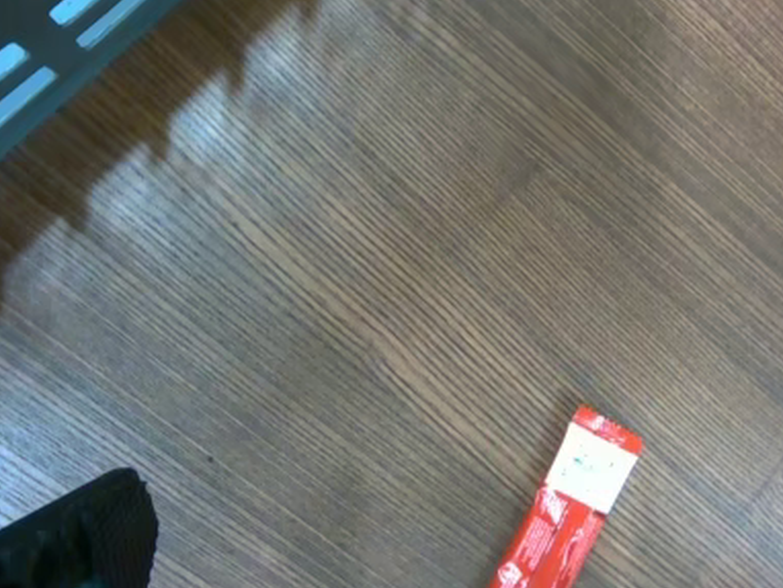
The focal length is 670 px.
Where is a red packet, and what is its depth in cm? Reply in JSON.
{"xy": [597, 455], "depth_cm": 25.5}
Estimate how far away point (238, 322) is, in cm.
23.6
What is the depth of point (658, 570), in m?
0.27
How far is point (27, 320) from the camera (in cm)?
22.2
